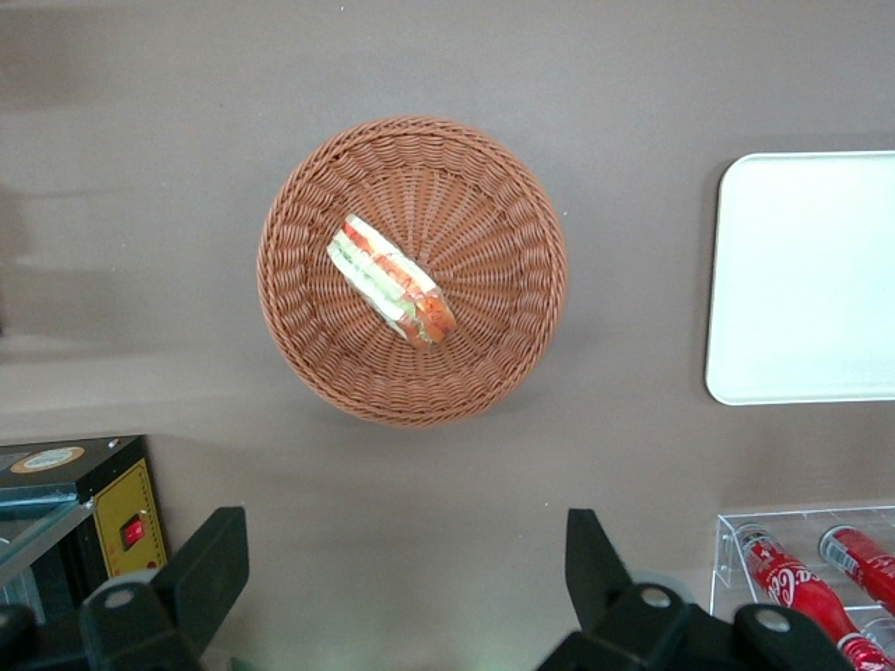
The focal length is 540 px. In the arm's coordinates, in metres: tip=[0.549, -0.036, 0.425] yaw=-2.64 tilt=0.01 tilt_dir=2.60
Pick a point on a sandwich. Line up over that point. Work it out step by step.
Sandwich: at (392, 277)
Going straight down, the gripper lands at: (432, 339)
Gap right in the image ≈ -0.033 m
Gap up in the image ≈ 0.054 m
Image right, in the arm's axes = (cos(yaw), sin(yaw)) = (cos(-2.64), sin(-2.64)) = (-0.877, -0.481)
Image up, in the arm's axes = (-sin(yaw), cos(yaw)) = (0.481, -0.877)
Move = gap right × image right + gap up × image up = -0.033 × (-0.877, -0.481) + 0.054 × (0.481, -0.877) = (0.055, -0.031) m
New position = tip + move = (0.549, -0.036) + (0.055, -0.031) = (0.604, -0.067) m
Length of the move = √(0.055² + (-0.031)²) = 0.063 m
Already lined up (within 0.02 m)? 0.063 ≥ 0.02, so no
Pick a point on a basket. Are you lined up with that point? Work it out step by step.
Basket: at (302, 336)
Going straight down, the gripper lands at: (432, 339)
Gap right in the image ≈ -0.132 m
Gap up in the image ≈ -0.008 m
Image right, in the arm's axes = (cos(yaw), sin(yaw)) = (cos(-2.64), sin(-2.64)) = (-0.877, -0.481)
Image up, in the arm's axes = (-sin(yaw), cos(yaw)) = (0.481, -0.877)
Move = gap right × image right + gap up × image up = -0.132 × (-0.877, -0.481) + (-0.008) × (0.481, -0.877) = (0.112, 0.071) m
New position = tip + move = (0.549, -0.036) + (0.112, 0.071) = (0.661, 0.035) m
Length of the move = √(0.112² + 0.071²) = 0.133 m
Lined up (within 0.02 m)? 0.133 ≥ 0.02, so no
